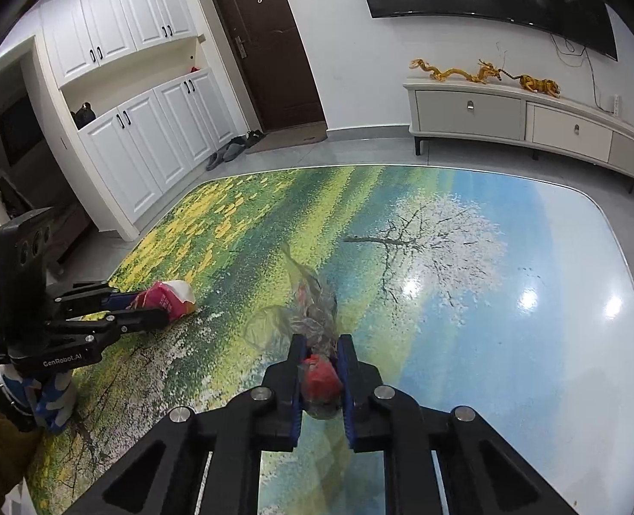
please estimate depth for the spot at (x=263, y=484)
9.3 cm
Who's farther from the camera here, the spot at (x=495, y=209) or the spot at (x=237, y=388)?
The spot at (x=495, y=209)
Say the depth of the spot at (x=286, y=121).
238.8 cm
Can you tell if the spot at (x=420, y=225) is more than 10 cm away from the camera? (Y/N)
Y
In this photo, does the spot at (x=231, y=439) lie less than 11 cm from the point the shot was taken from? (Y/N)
Y
